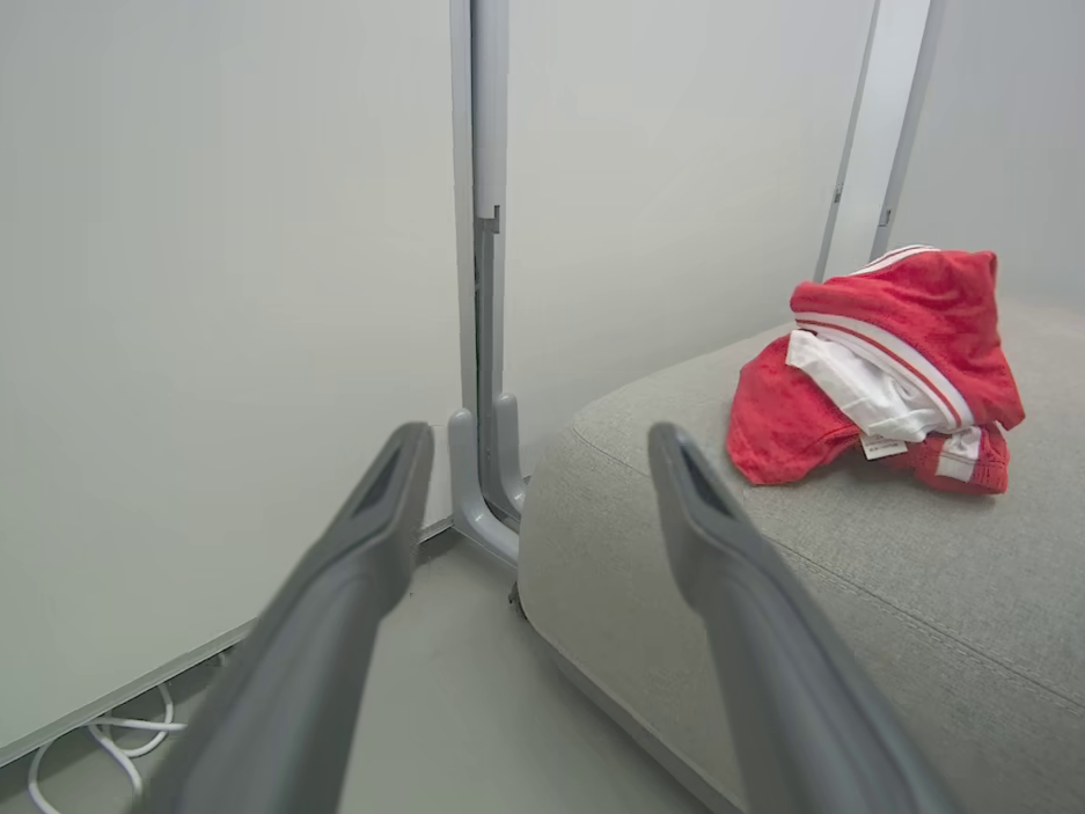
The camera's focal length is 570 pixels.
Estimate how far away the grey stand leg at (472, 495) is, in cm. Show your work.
True size ≈ 20.1 cm
Edges: (448, 426), (495, 559)
Apparent size = √((495 - 448)² + (559 - 426)²) = 141 px
Depth = focal length · true size / apparent size = 570 · 20.1 / 141 = 81.3 cm
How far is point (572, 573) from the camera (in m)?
0.524
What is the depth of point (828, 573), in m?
0.366
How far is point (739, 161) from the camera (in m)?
1.060
